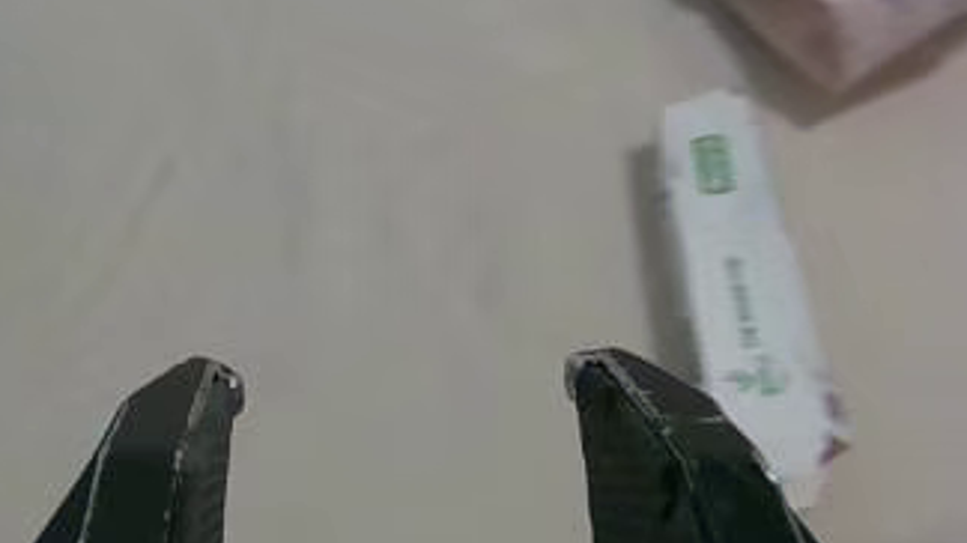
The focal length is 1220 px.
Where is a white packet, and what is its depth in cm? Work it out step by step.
Position in the image: (753, 284)
Edge pixels: (682, 318), (803, 286)
Apparent span = √((803 - 682)² + (318 - 286)²) = 125 px
Actual span ≈ 4.2 cm
Depth = focal length · actual span / apparent span = 1220 · 4.2 / 125 = 41.0 cm
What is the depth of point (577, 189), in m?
0.456
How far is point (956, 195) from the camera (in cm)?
42.5
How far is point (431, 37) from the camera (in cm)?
51.2
